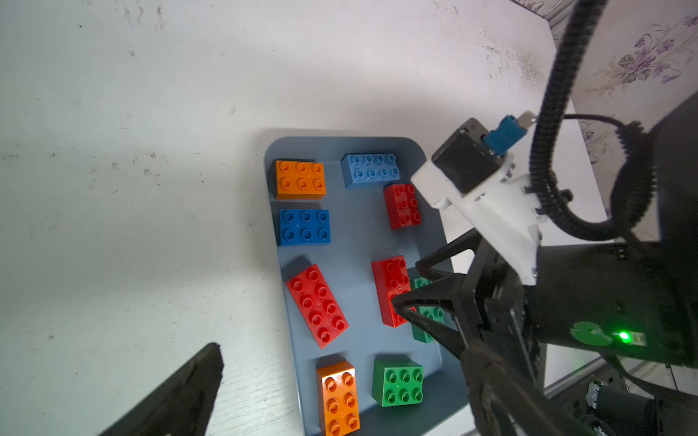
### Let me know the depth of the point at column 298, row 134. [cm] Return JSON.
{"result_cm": 27.4}

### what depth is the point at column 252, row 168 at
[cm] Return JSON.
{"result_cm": 24.6}

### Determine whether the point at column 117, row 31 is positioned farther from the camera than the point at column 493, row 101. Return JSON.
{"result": false}

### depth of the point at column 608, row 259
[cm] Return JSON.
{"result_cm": 12.2}

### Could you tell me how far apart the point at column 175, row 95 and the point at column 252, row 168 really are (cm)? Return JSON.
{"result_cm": 9.2}

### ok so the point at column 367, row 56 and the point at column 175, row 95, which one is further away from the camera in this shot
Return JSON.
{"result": "point at column 367, row 56"}

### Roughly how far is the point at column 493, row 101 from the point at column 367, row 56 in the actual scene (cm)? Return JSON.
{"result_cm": 26.3}

